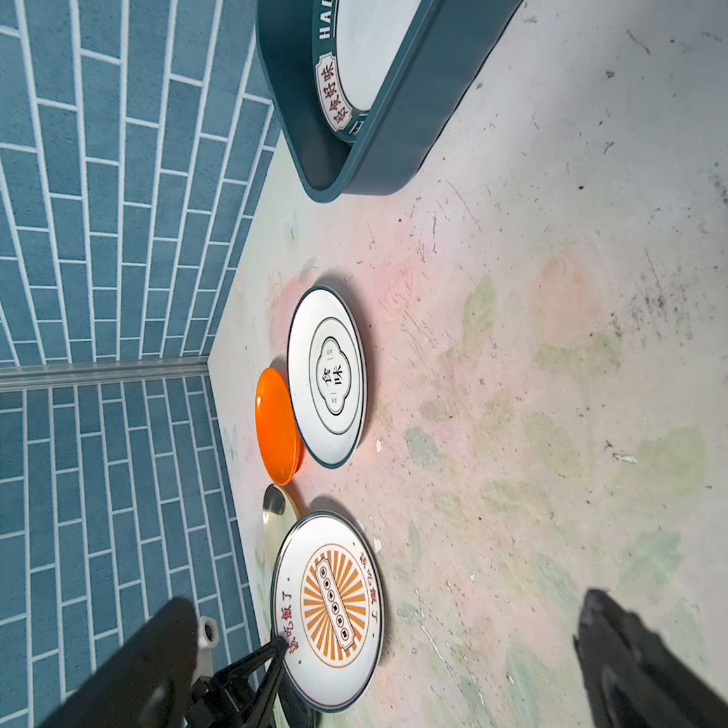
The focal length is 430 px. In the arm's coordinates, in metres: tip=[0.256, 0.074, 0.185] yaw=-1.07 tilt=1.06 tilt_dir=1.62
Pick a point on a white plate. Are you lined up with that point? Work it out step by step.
White plate: pixel (325, 361)
Where the gripper would land if it went straight down: (713, 476)
Gap right in the image ~ -0.358 m
Gap up in the image ~ 0.031 m
Image right, in the arm's axes = (cos(yaw), sin(yaw)) = (cos(-1.07), sin(-1.07)) = (0.480, -0.877)
Image up, in the arm's axes = (-sin(yaw), cos(yaw)) = (0.877, 0.480)
Move = gap right * image right + gap up * image up = -0.358 * (0.480, -0.877) + 0.031 * (0.877, 0.480) = (-0.145, 0.329) m
New position = tip + move = (0.256, 0.074) + (-0.145, 0.329) = (0.111, 0.403) m
Length of the move = sqrt((-0.145)**2 + 0.329**2) = 0.360 m
Lined up (within 0.02 m)? 0.360 >= 0.02, so no
